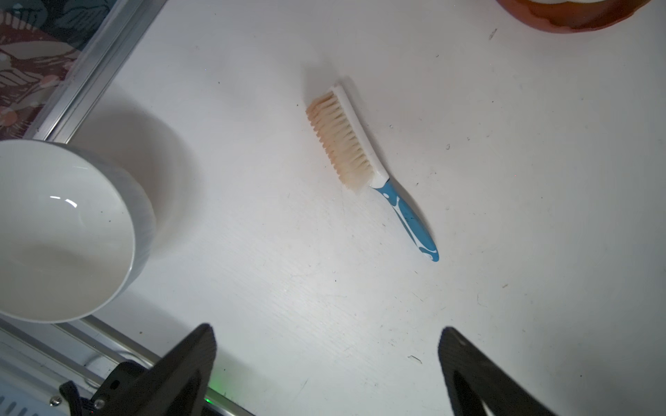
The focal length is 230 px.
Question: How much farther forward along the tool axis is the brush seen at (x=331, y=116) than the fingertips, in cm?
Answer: approx. 14.5 cm

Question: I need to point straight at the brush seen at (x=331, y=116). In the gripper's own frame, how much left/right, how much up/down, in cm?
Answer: 0.3 cm to the right, 6.0 cm up

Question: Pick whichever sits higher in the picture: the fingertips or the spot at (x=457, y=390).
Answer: the fingertips

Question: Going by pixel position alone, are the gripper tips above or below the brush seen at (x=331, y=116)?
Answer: below

